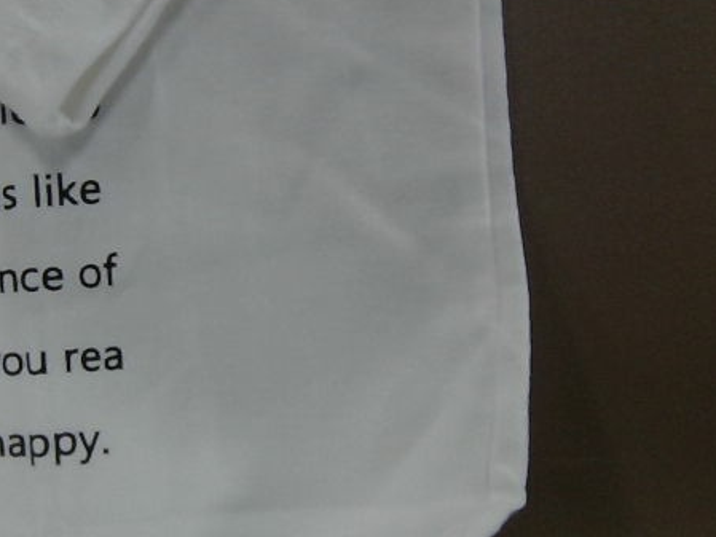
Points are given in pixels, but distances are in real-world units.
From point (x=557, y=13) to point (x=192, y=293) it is 11.7cm.
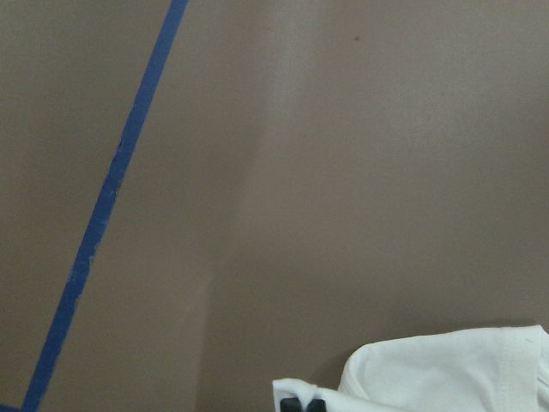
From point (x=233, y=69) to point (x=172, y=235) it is 11.4cm.
